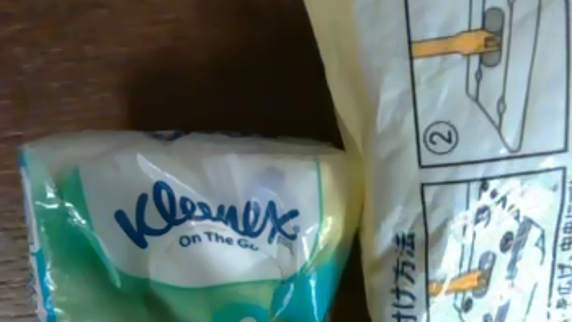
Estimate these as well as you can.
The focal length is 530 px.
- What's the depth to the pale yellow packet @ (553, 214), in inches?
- 3.0in
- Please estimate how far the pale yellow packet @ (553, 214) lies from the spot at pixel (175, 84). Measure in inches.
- 2.8in
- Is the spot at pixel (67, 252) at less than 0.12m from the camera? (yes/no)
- yes
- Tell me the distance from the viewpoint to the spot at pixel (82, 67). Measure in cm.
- 10.6cm
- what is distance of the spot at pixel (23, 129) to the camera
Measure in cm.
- 10.8cm
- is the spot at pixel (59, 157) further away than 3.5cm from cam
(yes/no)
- yes
